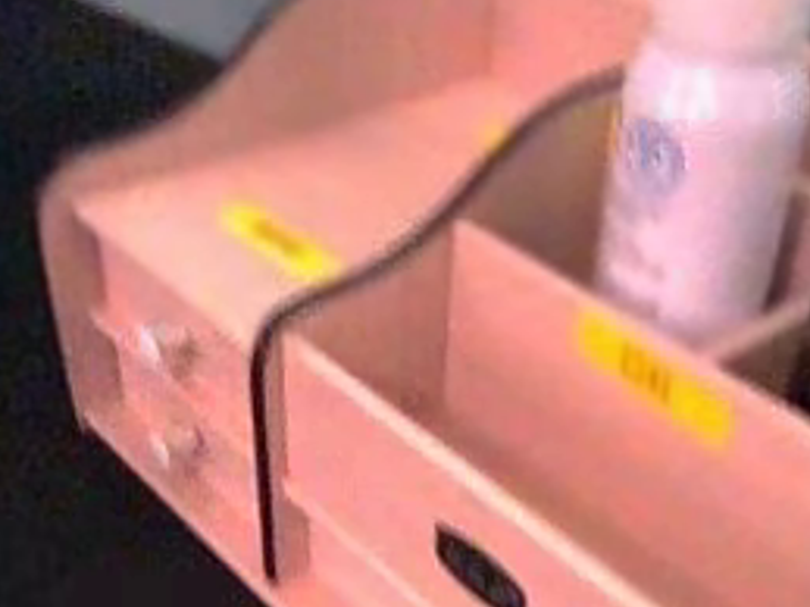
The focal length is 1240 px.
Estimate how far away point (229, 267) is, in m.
0.351
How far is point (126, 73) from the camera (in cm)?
66.9
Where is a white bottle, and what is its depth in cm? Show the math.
Pixel: (717, 92)
Endpoints: (622, 98), (804, 131)
Size in pixels = sqrt((804 - 622)^2 + (131 - 98)^2) = 185 px
Actual size ≈ 4.2 cm
Distance = focal length * actual size / size in pixels = 1240 * 4.2 / 185 = 28.2 cm
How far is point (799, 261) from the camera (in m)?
0.323
